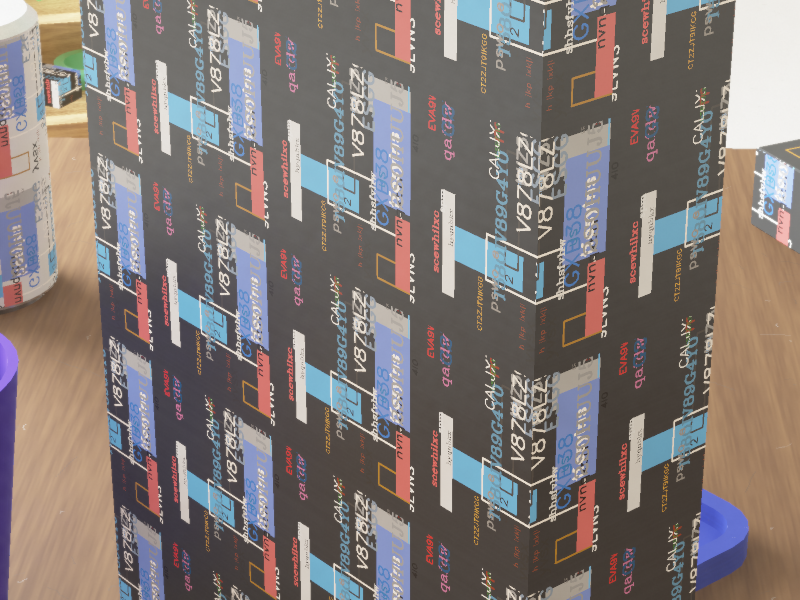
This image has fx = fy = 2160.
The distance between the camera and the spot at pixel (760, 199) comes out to 96.0 centimeters.
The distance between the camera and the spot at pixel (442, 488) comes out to 51.6 centimeters.
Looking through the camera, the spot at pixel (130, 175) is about 59.0 centimeters away.
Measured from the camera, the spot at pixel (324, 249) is 52.7 centimeters away.
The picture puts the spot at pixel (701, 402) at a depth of 52.1 centimeters.
